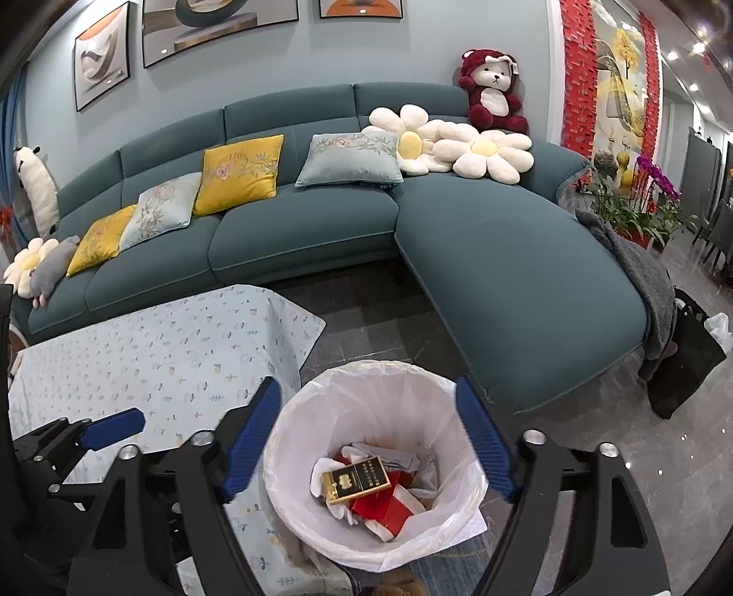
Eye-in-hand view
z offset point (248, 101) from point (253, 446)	100.6 centimeters
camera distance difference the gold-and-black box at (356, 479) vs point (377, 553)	16.6 centimeters
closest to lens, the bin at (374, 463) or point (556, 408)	the bin at (374, 463)
